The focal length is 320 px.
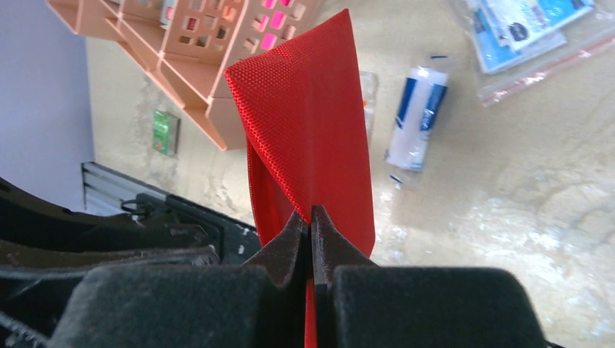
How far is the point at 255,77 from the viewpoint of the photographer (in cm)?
10.6

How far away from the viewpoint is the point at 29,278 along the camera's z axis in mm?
132

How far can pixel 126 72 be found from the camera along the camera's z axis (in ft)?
1.622

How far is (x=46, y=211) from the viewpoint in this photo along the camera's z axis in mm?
175

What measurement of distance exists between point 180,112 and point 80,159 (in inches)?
12.74

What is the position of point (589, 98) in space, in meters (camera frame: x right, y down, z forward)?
(0.191, -0.056, 0.216)

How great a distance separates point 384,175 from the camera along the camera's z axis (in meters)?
0.303

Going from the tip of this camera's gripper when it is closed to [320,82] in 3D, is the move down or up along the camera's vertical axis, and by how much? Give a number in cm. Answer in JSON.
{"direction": "up", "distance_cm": 5.6}

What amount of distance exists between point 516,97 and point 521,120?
0.018 meters

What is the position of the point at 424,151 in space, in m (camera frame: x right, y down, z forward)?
(0.093, -0.023, 0.265)

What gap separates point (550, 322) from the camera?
252 millimetres

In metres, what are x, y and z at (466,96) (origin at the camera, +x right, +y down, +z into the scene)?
(0.125, -0.068, 0.254)

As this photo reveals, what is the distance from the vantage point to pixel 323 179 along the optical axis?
140 millimetres

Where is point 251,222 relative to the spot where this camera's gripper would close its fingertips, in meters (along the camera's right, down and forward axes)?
(-0.079, 0.040, 0.258)

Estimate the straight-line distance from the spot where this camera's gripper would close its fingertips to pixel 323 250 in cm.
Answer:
5.9

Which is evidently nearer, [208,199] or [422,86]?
[422,86]

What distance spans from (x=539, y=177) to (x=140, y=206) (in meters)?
0.549

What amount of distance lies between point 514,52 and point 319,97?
0.175 m

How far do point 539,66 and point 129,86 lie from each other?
1.761ft

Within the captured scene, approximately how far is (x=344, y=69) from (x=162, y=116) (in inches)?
14.42

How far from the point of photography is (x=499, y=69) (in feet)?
0.771

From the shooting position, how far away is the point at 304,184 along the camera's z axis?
0.118 m

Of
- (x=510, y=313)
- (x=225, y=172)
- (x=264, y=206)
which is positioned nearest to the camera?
(x=510, y=313)

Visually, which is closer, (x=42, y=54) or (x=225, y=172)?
(x=225, y=172)

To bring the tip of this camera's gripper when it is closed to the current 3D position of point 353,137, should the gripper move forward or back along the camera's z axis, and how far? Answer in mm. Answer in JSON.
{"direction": "forward", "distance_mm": 21}

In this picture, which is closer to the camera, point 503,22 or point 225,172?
point 503,22

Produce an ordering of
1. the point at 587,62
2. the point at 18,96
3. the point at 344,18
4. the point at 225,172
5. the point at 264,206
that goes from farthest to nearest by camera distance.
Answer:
1. the point at 18,96
2. the point at 225,172
3. the point at 587,62
4. the point at 344,18
5. the point at 264,206
